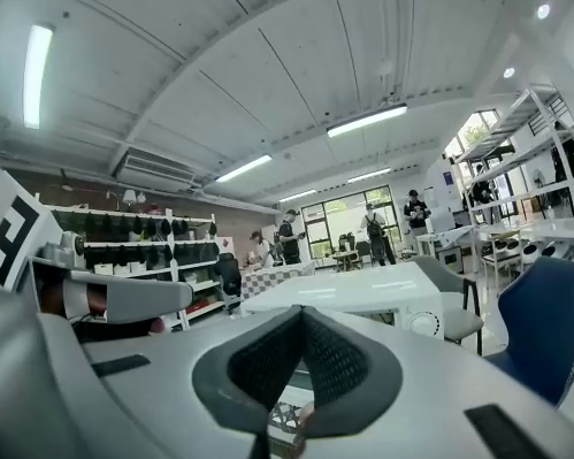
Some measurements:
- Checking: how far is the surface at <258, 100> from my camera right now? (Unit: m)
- about 1.90 m
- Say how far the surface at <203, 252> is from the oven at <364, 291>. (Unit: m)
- about 3.39 m
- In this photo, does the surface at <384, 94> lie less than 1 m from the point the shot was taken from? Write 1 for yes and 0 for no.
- 0
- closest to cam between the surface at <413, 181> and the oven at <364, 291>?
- the oven at <364, 291>
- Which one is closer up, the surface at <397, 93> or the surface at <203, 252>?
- the surface at <397, 93>
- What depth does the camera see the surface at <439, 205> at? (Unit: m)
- about 4.15 m
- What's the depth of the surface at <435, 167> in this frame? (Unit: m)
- about 4.15 m
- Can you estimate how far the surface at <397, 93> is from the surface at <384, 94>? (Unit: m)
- about 0.30 m
